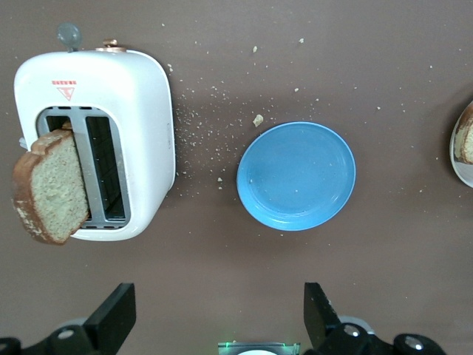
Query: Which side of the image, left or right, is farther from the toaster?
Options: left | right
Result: right
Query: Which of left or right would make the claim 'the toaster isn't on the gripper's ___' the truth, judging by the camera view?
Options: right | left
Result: right
